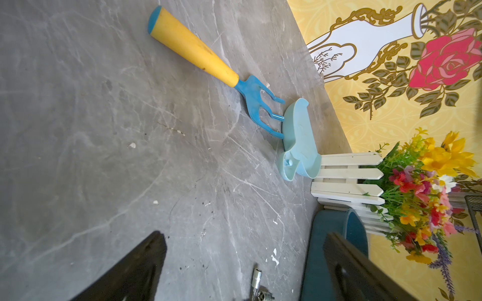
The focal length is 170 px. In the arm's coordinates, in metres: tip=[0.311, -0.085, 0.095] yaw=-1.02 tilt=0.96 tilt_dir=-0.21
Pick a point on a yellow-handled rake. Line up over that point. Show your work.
Yellow-handled rake: pixel (195, 50)
Going straight down, the gripper lands at: (175, 215)
Gap right in the image ≈ 0.002 m
Gap up in the image ≈ 0.152 m
Image right, in the arm's axes = (cos(yaw), sin(yaw)) = (cos(-1.02), sin(-1.02)) = (0.523, -0.852)
Image up, in the arm's axes = (-sin(yaw), cos(yaw)) = (0.852, 0.523)
Move = gap right · image right + gap up · image up = 0.002 · (0.523, -0.852) + 0.152 · (0.852, 0.523) = (0.131, 0.078) m
New position = tip + move = (0.311, -0.085) + (0.131, 0.078) = (0.442, -0.007) m
Length of the move = √(0.131² + 0.078²) = 0.152 m
Lined up before moving (within 0.02 m)? 0.152 ≥ 0.02, so no
